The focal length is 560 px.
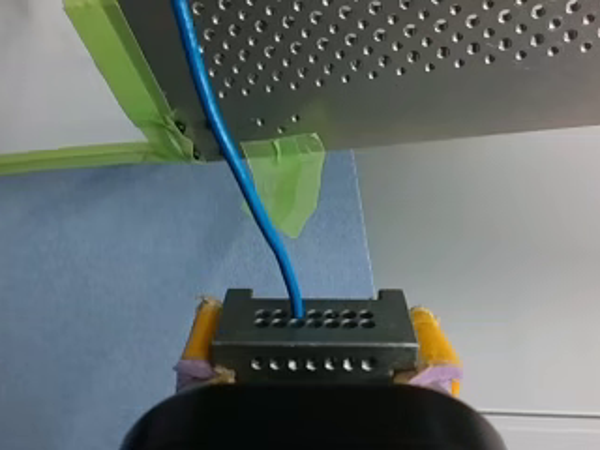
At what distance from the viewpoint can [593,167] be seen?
1.995 ft

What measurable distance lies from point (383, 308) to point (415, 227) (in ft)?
1.843

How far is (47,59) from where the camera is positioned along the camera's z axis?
18.02 inches

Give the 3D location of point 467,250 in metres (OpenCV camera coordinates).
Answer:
(0.200, 0.030, 0.670)

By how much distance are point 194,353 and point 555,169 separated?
0.593 meters

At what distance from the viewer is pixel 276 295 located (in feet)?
2.304

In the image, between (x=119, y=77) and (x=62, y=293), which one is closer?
(x=119, y=77)

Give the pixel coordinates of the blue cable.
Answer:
[231, 160]

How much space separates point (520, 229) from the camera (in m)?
0.651

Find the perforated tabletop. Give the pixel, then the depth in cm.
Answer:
(471,64), 39.5 cm

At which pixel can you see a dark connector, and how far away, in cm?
(312, 325), 11.7 cm

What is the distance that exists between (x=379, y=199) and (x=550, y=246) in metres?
0.206

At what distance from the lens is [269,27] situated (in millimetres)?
401

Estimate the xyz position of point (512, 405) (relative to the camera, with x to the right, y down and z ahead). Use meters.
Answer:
(0.284, 0.241, 0.745)

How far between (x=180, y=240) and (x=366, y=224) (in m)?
0.223

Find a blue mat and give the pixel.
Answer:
(49, 310)

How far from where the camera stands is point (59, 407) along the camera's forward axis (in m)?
0.772

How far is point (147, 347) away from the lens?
0.734m

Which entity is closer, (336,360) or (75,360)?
(336,360)

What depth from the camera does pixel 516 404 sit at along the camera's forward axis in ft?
2.439

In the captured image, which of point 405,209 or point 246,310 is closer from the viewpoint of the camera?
point 246,310
